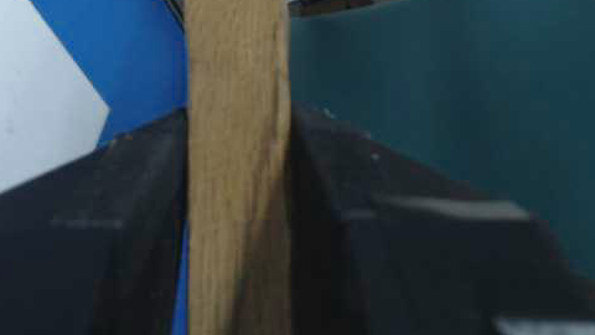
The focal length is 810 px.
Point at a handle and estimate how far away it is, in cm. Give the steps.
Location: (237, 30)
Edge pixels: (187, 114), (289, 112)
Apparent span = sqrt((289 - 187)^2 + (114 - 112)^2) = 102 px
True span ≈ 1.8 cm
Distance from the camera = focal length * true span / apparent span = 810 * 1.8 / 102 = 14.3 cm
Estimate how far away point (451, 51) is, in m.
0.571
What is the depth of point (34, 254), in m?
0.075
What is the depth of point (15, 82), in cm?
44.5
